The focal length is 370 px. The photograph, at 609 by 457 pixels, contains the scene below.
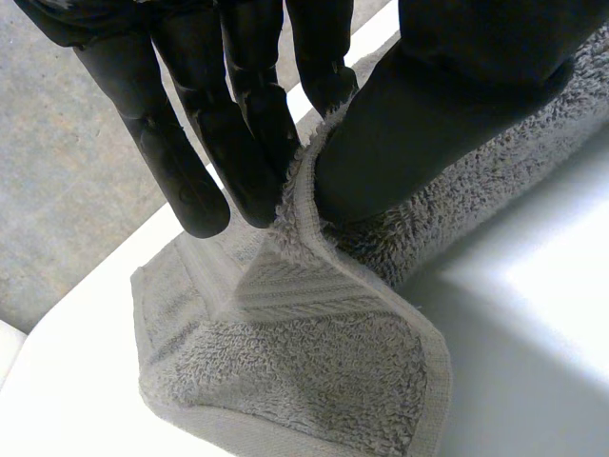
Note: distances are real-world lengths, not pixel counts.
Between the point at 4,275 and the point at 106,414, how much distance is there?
47.6cm

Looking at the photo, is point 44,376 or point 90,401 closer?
point 90,401

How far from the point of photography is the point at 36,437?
0.981 ft

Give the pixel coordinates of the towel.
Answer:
(314,372)

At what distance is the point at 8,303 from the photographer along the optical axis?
1.954 feet

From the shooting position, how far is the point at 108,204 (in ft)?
2.025

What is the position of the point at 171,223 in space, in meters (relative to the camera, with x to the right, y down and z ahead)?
(-0.183, -0.012, 0.512)

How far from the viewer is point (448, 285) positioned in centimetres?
15.6

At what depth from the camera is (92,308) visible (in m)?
0.454

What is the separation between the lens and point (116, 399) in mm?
260

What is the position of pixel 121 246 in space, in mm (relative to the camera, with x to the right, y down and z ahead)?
(-309, 24, 624)

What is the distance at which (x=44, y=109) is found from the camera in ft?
1.798

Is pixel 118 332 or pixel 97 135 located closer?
pixel 118 332

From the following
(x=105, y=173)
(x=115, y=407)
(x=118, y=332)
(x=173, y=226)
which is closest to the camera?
(x=115, y=407)

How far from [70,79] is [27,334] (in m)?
0.418

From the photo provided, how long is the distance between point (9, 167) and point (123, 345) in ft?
1.357

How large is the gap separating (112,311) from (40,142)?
33.3 centimetres

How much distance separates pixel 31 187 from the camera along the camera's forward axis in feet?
1.861
